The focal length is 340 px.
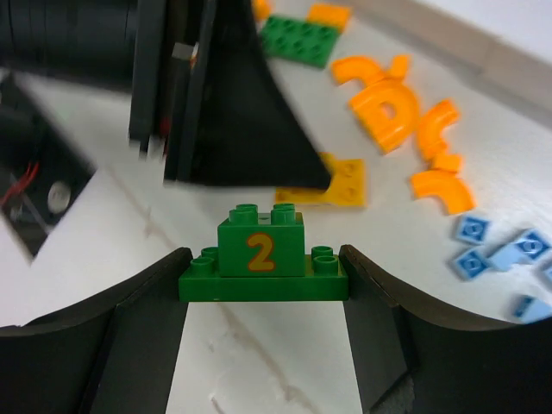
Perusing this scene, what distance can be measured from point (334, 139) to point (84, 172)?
247 mm

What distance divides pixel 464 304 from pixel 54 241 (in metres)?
0.37

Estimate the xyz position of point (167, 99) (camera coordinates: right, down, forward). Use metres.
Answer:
(-0.045, -0.045, 0.140)

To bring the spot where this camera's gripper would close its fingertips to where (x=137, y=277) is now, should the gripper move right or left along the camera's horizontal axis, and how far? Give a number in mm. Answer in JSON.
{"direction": "left", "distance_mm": 39}

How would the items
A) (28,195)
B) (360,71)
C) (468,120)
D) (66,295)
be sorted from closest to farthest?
(468,120), (360,71), (66,295), (28,195)

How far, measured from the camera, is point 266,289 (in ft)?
0.41

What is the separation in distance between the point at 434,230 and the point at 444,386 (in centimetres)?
18.3

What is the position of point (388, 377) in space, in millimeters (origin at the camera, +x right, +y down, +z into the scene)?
(27, 41, 82)

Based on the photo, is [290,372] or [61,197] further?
[61,197]

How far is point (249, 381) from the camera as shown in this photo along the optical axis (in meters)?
0.25

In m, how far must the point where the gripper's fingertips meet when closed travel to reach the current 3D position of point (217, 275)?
0.03

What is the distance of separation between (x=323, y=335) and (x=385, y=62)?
8.06 inches

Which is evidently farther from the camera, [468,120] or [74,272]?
[74,272]

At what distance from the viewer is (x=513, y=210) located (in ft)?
0.69

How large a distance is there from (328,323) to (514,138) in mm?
173

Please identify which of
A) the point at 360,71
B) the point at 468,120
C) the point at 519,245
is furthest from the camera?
the point at 360,71

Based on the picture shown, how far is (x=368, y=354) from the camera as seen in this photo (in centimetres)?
10.0

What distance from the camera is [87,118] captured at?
35.0 centimetres

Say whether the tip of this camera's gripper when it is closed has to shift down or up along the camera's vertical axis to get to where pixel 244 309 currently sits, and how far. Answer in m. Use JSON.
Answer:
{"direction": "down", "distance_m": 0.058}

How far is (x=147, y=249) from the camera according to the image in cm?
30.0

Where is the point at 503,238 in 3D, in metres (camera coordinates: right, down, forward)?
(0.141, 0.018, 0.211)

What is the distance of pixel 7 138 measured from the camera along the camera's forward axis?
1.054ft

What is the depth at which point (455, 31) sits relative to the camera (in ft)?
0.69

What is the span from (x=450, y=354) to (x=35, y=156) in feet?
1.37

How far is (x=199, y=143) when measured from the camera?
0.15 meters

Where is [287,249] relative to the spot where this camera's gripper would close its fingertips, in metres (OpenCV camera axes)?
(0.009, -0.005, -0.026)
